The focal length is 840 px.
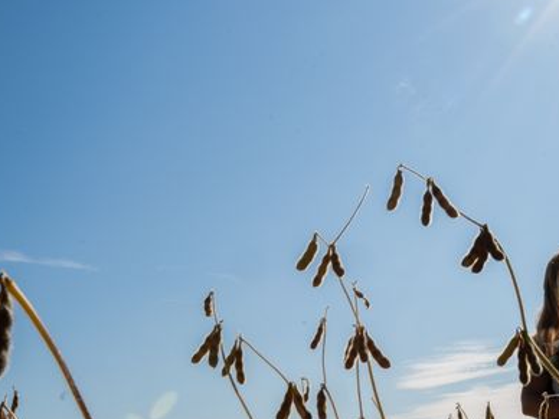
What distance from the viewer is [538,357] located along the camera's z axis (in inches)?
54.4

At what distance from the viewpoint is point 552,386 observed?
18.6 ft

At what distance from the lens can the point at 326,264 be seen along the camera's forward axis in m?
1.96

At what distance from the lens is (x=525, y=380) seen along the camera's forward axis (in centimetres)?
149

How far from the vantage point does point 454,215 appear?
5.59ft

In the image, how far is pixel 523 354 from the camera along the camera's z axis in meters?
1.48

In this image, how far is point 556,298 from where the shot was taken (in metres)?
5.97

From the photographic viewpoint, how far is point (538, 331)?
20.2 ft

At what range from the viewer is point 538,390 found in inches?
219
